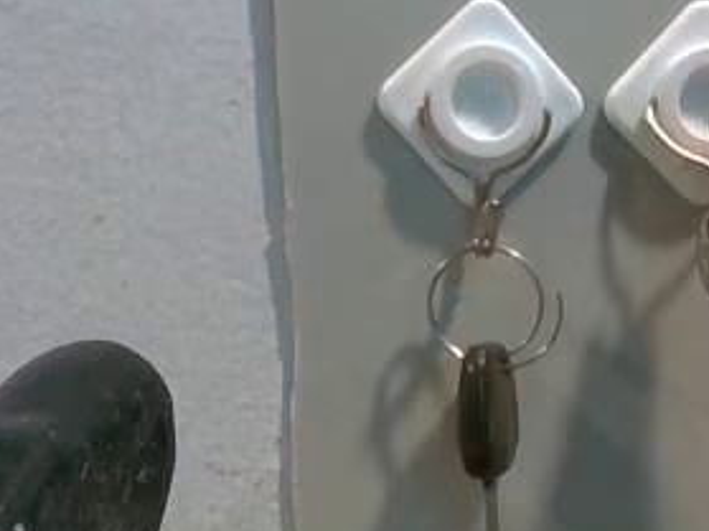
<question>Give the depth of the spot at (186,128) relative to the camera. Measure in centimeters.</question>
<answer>25.4 centimeters.</answer>
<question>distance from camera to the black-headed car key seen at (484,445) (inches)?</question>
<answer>9.2 inches.</answer>
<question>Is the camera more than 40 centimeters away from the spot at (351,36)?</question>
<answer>No.</answer>
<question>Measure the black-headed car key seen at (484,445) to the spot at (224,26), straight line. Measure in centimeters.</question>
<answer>11.7 centimeters.</answer>
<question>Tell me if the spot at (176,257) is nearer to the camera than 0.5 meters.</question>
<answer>Yes.</answer>
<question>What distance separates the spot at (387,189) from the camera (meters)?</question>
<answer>0.256 meters.</answer>
